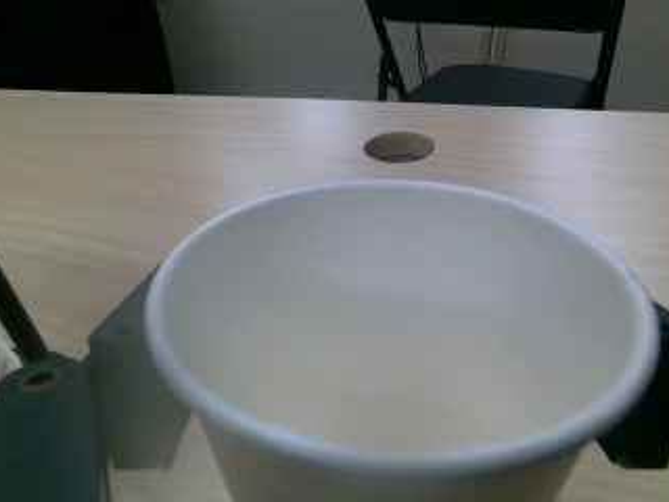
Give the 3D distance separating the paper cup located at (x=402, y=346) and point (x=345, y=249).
2.4 cm.
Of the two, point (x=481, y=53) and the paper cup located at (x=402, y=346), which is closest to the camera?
The paper cup located at (x=402, y=346).
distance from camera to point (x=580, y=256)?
7.7 cm.
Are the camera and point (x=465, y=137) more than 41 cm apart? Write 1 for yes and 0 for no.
0
